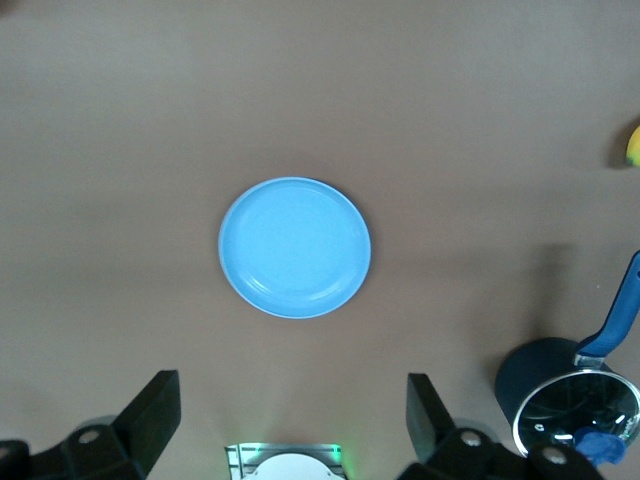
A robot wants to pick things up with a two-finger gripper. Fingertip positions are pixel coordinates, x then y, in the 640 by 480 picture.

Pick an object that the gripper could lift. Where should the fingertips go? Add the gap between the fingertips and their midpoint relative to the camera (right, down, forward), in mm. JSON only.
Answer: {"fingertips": [[289, 321], [298, 289]], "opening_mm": 56, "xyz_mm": [-41, 93, 562]}

